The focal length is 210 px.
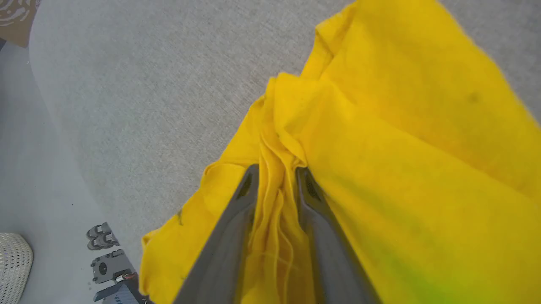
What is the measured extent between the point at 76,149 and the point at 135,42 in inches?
3.80

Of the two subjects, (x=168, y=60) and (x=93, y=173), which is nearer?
(x=168, y=60)

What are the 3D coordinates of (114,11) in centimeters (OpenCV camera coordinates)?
(-11.6, -10.3, 14.8)

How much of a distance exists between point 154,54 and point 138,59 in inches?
0.52

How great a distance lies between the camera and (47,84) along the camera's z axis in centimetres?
18.1

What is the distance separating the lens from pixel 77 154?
0.158 meters

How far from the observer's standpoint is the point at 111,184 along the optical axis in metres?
0.146

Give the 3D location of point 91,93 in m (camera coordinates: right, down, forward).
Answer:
(-0.136, -0.044, 0.152)

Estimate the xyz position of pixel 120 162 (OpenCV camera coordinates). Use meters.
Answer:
(-0.106, 0.008, 0.143)

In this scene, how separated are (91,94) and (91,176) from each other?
6.2cm

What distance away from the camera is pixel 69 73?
0.542ft

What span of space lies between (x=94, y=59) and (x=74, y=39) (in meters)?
0.040

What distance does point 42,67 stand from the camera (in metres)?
0.186

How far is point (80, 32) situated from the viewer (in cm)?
16.3

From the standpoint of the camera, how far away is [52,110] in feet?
0.567

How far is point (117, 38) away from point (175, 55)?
55 mm

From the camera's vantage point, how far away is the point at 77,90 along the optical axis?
0.525 ft

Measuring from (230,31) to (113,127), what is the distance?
10.7 cm

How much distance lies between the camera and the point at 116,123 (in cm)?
14.5
